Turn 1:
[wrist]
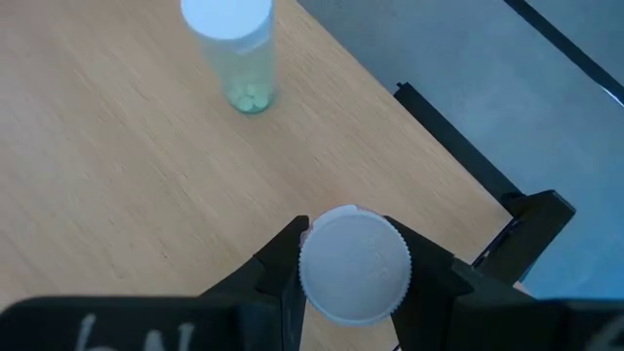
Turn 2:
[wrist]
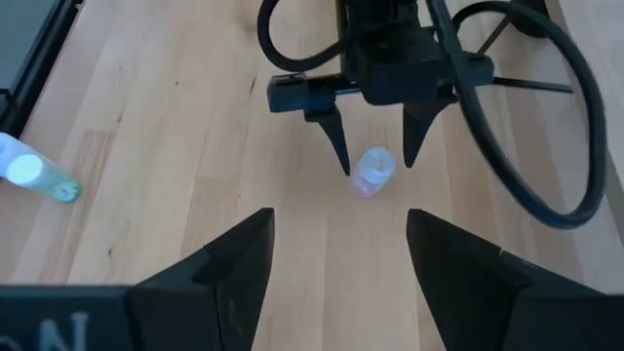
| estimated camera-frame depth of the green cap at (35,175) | 26 cm |
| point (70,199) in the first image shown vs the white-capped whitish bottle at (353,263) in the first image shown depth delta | 6 cm |
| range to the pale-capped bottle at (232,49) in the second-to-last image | 9 cm |
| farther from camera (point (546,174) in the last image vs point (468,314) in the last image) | Point (546,174) in the last image |
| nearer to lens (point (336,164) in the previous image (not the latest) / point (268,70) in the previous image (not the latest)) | Point (268,70) in the previous image (not the latest) |
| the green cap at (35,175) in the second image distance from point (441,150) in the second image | 40 cm |
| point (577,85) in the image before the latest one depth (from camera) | 75 cm |
